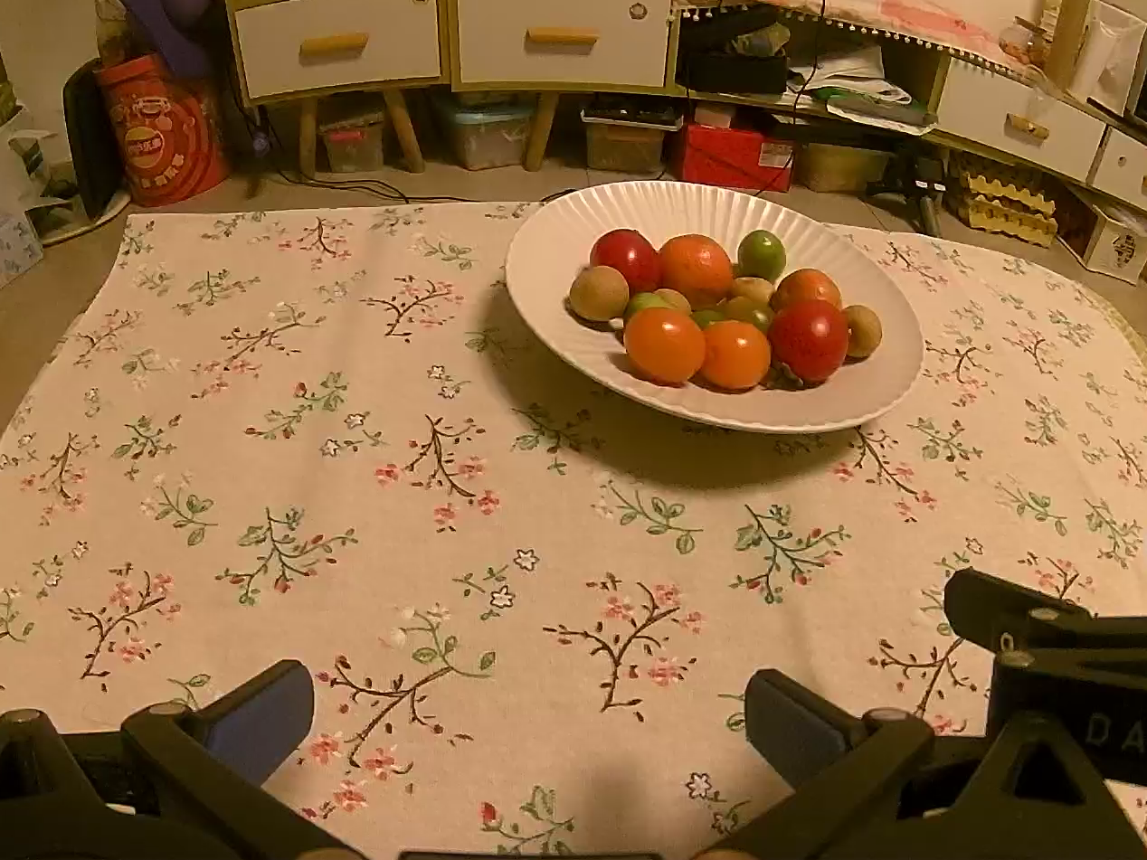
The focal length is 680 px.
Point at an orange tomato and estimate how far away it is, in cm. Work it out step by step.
Location: (663, 339)
Opposite edges: (624, 328), (703, 360)
Size in the image = √((703 - 624)² + (360 - 328)²) = 85 px
Actual size ≈ 3.5 cm
Depth = focal length × actual size / size in the image = 680 × 3.5 / 85 = 28.0 cm
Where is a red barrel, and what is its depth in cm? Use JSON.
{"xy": [165, 119], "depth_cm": 102.3}
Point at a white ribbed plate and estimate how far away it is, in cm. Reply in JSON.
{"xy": [552, 245], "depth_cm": 32.6}
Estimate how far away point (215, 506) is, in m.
0.268
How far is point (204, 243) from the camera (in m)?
0.399
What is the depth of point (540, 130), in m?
1.107
